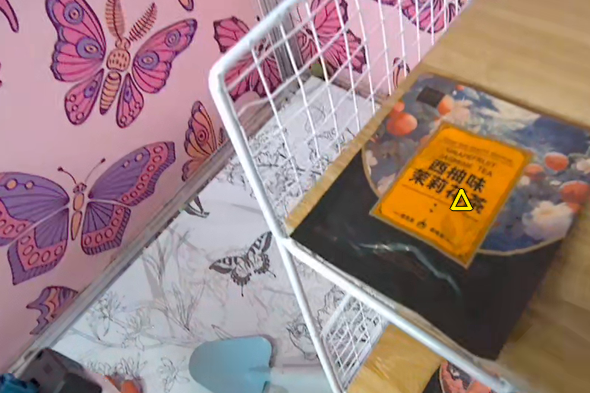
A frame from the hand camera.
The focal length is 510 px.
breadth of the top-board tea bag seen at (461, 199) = 0.077 metres
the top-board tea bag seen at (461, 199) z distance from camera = 0.174 metres
